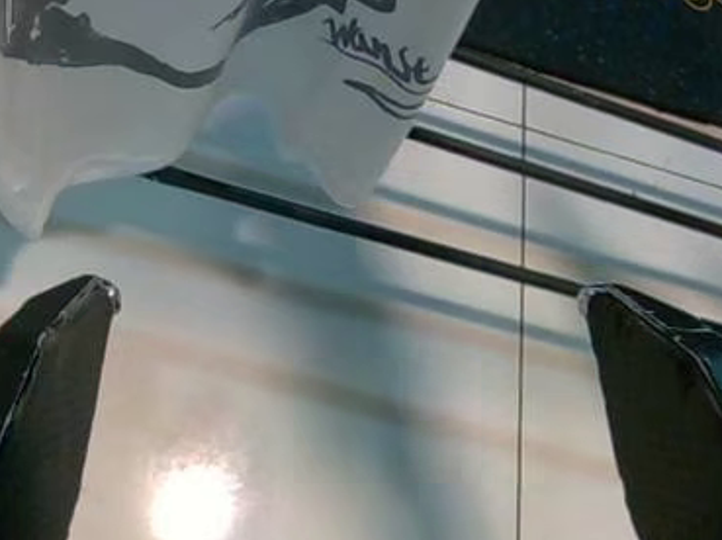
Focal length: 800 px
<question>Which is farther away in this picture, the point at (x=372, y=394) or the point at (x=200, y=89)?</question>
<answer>The point at (x=372, y=394).</answer>
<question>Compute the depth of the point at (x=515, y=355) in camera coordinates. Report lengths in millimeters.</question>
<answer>858 mm.</answer>
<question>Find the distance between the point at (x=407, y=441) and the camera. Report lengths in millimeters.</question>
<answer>784 mm.</answer>
